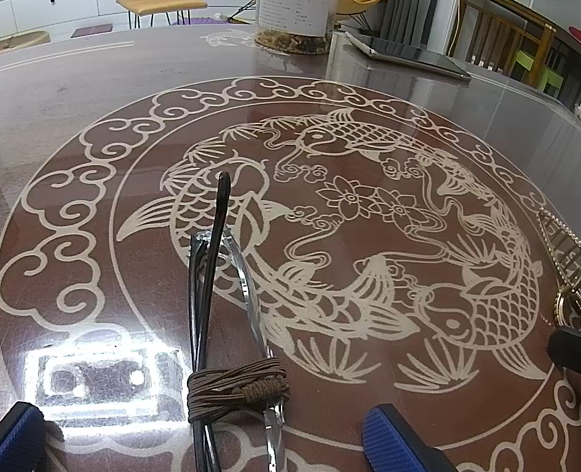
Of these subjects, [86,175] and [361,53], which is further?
[361,53]

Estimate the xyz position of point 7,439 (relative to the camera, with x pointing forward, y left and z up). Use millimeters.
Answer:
(64, 69, -50)

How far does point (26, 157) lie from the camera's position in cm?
18.5

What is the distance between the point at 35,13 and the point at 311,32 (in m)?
2.65

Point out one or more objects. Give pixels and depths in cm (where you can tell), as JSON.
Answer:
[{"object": "brown table", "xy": [88, 131], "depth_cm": 20.9}, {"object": "brown cord bracelet", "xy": [238, 387]}]

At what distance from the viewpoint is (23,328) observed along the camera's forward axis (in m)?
0.11

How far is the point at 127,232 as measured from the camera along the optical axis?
154 mm

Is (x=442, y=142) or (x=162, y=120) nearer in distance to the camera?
(x=162, y=120)

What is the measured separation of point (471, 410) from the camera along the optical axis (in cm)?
12.3

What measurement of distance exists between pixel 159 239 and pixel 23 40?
269.2 centimetres

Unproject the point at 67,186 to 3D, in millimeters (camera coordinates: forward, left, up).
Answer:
(170, 112, 29)

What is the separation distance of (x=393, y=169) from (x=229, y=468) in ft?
0.62

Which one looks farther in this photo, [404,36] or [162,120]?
[404,36]

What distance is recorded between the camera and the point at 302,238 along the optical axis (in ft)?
0.55

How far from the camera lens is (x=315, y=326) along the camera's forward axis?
13.8cm

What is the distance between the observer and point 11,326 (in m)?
0.11

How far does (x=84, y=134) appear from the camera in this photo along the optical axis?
0.21 metres

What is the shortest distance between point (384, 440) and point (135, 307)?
0.10 meters
